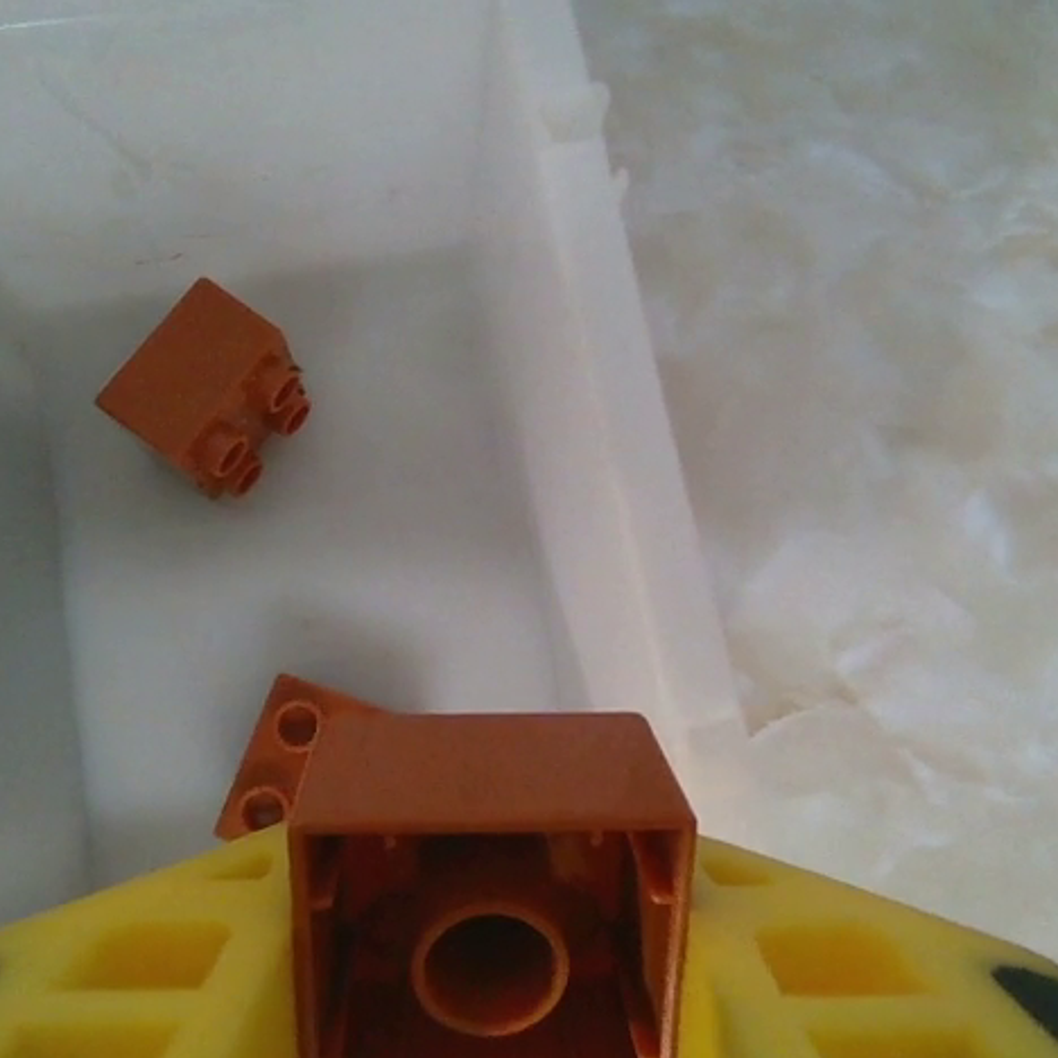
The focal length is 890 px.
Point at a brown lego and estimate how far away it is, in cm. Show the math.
Location: (209, 385)
Opposite edges: (163, 455), (269, 323)
Apparent size = √((269 - 163)² + (455 - 323)²) = 169 px
Actual size ≈ 3.1 cm
Depth = focal length × actual size / apparent size = 890 × 3.1 / 169 = 16.3 cm
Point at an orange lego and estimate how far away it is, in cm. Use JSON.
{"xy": [299, 706], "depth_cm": 16.2}
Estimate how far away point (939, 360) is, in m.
0.208
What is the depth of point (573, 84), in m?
0.128
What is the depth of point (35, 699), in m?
0.163
